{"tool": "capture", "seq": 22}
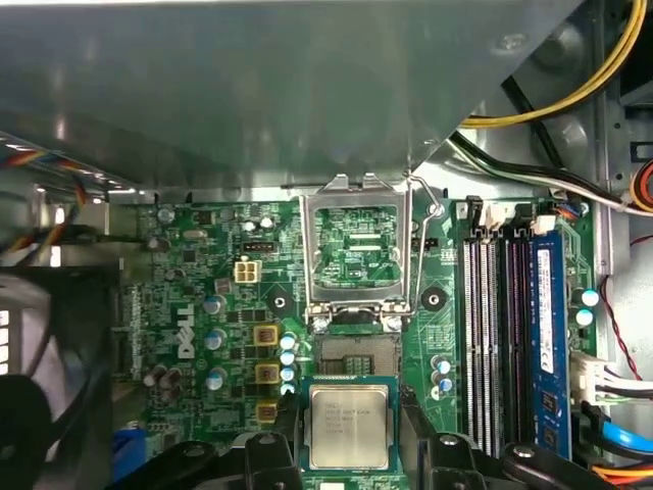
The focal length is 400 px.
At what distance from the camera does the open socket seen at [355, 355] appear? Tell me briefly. 19.4 cm from the camera.
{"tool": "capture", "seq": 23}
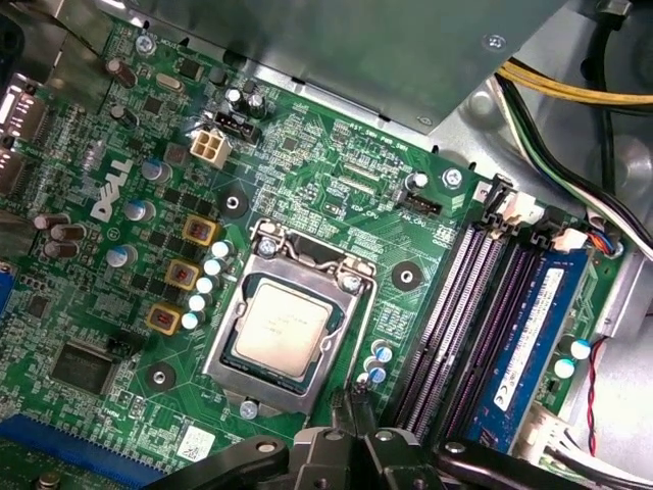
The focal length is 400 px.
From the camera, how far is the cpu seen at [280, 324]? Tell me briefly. Around 15.6 cm.
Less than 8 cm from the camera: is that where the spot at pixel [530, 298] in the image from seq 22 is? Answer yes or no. No.
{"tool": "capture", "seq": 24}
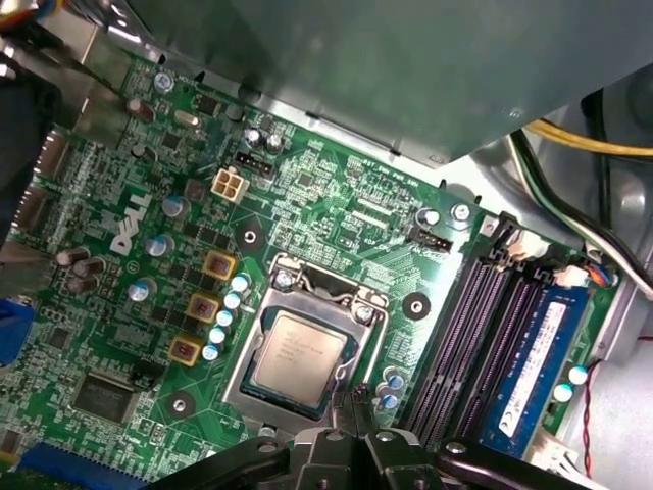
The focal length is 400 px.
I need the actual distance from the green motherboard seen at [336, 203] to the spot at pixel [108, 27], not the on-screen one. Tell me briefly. Close to 12.0 cm.
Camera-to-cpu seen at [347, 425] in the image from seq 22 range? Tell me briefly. Around 14.9 cm.
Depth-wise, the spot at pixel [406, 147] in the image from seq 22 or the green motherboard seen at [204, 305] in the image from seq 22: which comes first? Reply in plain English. Going with the spot at pixel [406, 147] in the image from seq 22.
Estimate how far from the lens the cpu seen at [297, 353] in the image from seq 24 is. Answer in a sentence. I'd estimate 16.3 cm.
